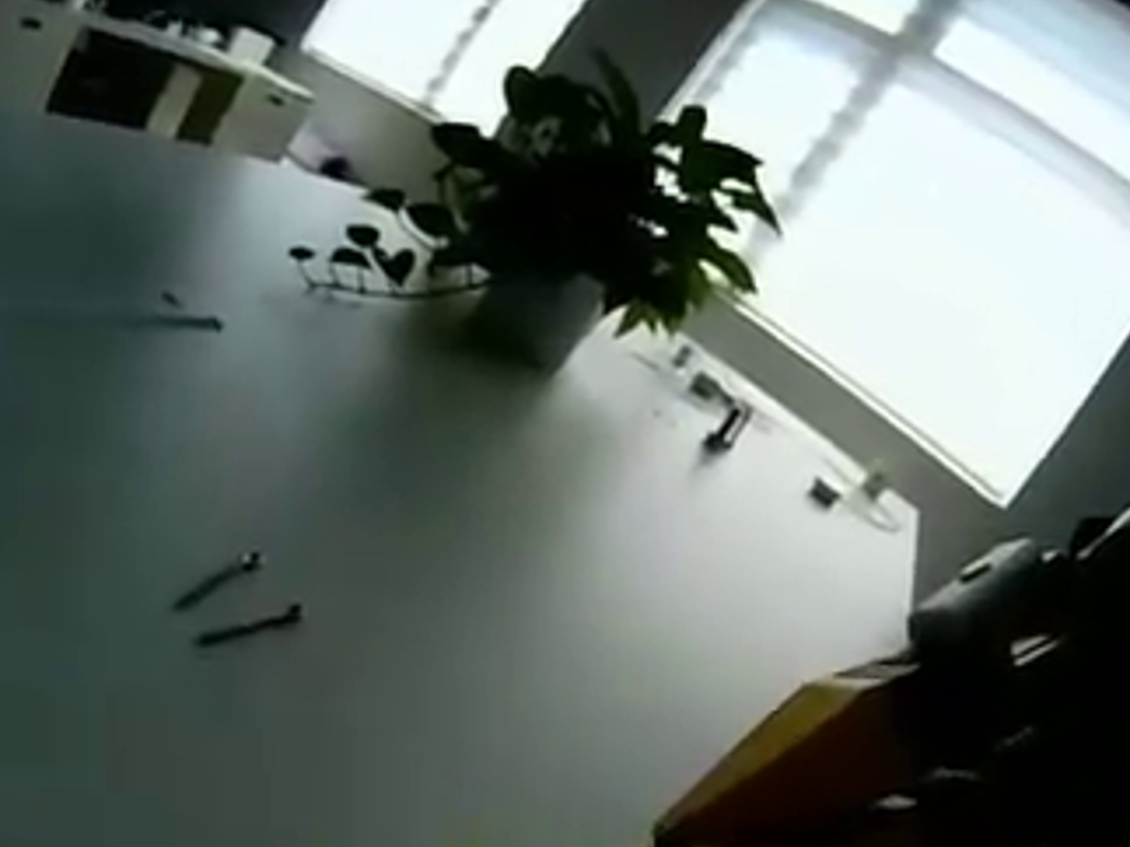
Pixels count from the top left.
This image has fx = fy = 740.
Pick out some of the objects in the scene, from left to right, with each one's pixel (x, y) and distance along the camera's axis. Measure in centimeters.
white cabinet: [267, 113], 246.6 cm
green potted plant: [582, 208], 74.4 cm

